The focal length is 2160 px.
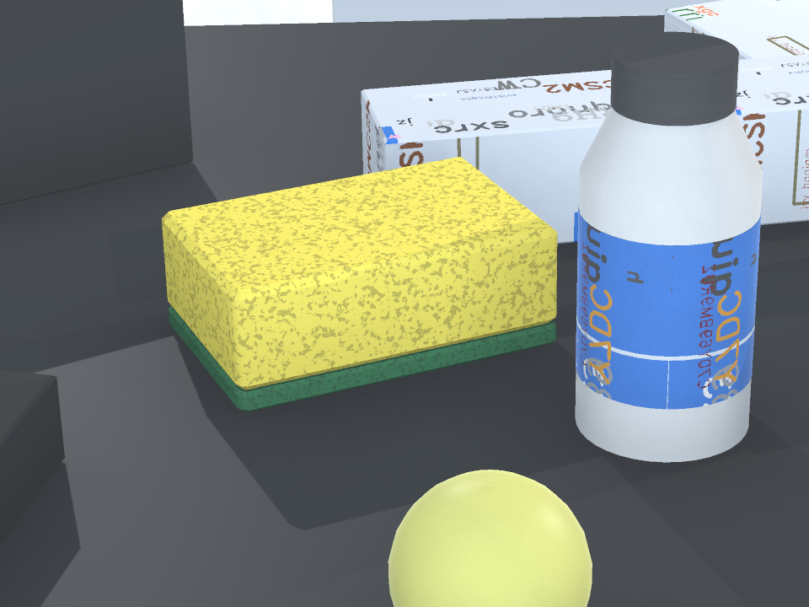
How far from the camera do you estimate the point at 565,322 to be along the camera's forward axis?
60.7 centimetres

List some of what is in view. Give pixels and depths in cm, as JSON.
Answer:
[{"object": "sponge", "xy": [358, 281], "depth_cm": 56.0}]

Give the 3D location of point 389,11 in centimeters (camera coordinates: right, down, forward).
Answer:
(-2.2, -44.5, 329.2)

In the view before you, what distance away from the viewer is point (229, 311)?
0.553 m

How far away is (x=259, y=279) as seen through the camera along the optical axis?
55.5 cm

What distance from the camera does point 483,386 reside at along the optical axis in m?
0.574

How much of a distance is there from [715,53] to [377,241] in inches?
4.39

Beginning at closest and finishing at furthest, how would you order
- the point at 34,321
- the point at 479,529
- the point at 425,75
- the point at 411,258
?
the point at 479,529 → the point at 411,258 → the point at 34,321 → the point at 425,75

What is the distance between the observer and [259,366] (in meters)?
0.558

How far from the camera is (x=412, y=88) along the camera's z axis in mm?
671

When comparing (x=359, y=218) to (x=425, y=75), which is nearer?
(x=359, y=218)

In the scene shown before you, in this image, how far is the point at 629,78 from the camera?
0.506m

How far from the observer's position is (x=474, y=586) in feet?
1.419

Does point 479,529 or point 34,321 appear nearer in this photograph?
point 479,529

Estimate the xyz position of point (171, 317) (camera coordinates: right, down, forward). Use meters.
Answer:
(-0.065, 0.004, 0.606)

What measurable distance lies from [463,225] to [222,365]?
0.075 m

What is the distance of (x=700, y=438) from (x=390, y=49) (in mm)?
323

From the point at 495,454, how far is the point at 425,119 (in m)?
0.142
